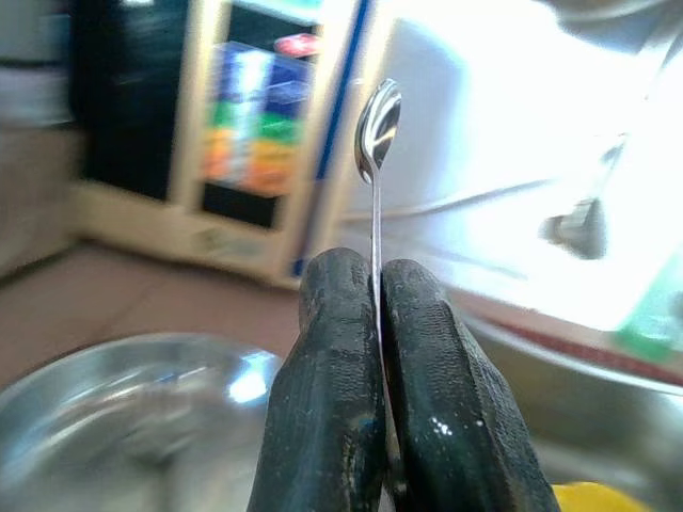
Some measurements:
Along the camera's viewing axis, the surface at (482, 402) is 5.8 cm out.
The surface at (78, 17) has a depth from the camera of 30.4 cm.
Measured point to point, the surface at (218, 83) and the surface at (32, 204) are 15.3 cm apart.
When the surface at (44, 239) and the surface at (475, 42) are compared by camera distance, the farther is the surface at (475, 42).
